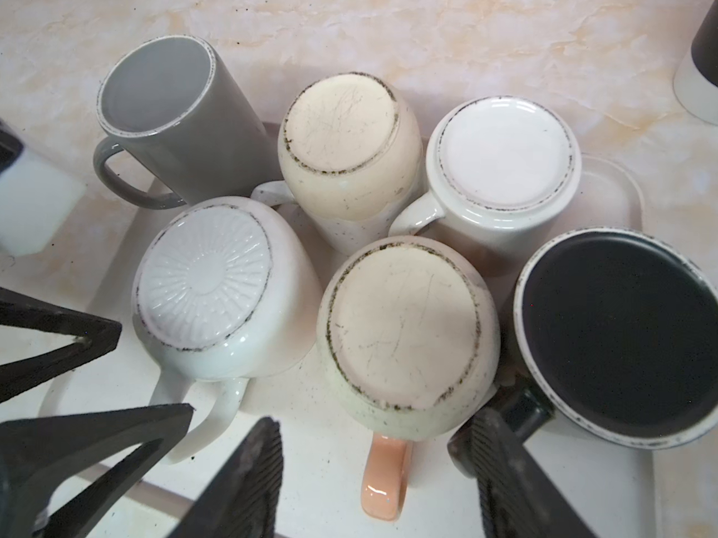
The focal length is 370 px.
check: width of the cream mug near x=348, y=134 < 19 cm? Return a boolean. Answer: true
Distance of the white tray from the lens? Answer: Seen from the camera, the white tray lies at a depth of 20.4 cm.
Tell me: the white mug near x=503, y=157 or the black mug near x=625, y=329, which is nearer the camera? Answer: Looking at the white mug near x=503, y=157 and the black mug near x=625, y=329, what sits nearer the lens is the black mug.
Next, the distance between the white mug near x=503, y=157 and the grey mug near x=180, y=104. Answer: A string stretched from the white mug near x=503, y=157 to the grey mug near x=180, y=104 would measure 18.2 cm.
